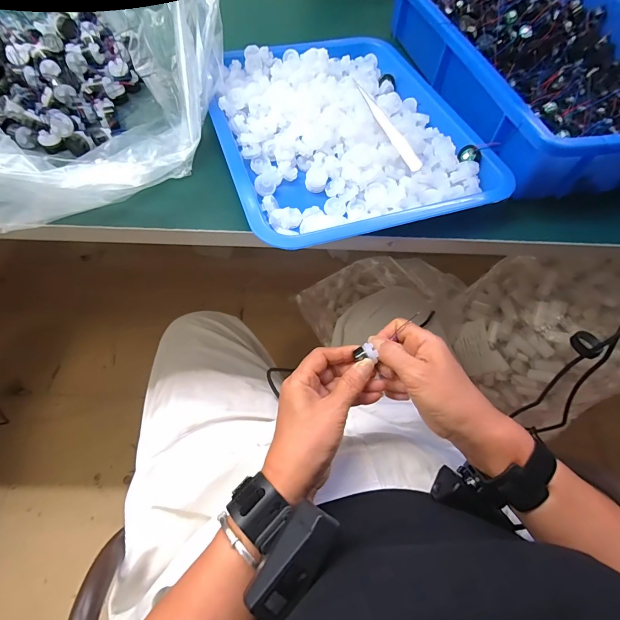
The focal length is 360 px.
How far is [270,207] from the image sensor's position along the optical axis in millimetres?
328

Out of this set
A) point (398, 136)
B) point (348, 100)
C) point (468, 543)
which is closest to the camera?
point (468, 543)

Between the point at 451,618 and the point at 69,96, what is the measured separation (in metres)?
0.553

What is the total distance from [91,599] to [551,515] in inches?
15.16

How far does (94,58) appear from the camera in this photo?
424mm

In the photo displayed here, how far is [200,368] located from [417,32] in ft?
1.784

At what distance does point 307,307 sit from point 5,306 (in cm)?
95.0

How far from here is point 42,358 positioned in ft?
3.677

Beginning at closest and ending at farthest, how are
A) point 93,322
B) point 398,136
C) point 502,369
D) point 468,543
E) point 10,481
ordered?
1. point 468,543
2. point 398,136
3. point 502,369
4. point 10,481
5. point 93,322

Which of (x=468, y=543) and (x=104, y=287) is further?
(x=104, y=287)

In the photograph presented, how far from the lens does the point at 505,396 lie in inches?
26.29

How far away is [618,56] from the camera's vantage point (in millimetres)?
464

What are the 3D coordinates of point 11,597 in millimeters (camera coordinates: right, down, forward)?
(-650, 628, 780)

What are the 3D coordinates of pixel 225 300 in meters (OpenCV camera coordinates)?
(-0.274, -0.030, 1.161)

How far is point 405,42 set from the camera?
0.517 meters

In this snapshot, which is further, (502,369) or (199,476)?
(502,369)

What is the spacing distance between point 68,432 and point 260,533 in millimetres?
906

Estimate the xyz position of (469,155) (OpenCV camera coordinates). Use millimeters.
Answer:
(162, -156, 362)

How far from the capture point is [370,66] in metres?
0.466

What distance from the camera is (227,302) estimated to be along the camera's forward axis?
3.823ft

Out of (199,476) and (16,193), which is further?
(199,476)

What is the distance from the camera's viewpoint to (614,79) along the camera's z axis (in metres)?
0.449

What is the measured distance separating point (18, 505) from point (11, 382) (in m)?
0.376
